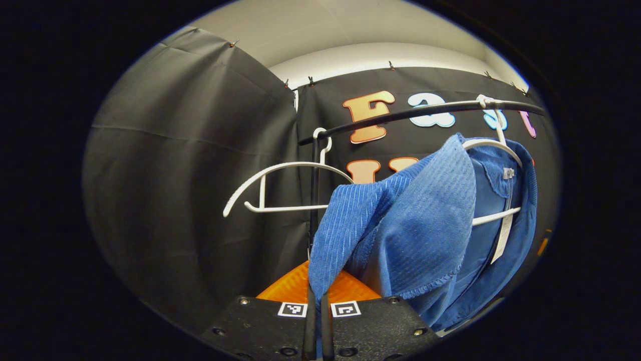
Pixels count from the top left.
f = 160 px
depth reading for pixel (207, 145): 41.7 cm
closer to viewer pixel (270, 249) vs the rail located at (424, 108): the rail located at (424, 108)
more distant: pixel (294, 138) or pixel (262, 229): pixel (294, 138)
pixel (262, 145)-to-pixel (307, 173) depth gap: 19.1 cm
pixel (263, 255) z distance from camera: 59.2 cm
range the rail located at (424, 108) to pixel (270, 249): 75.5 cm
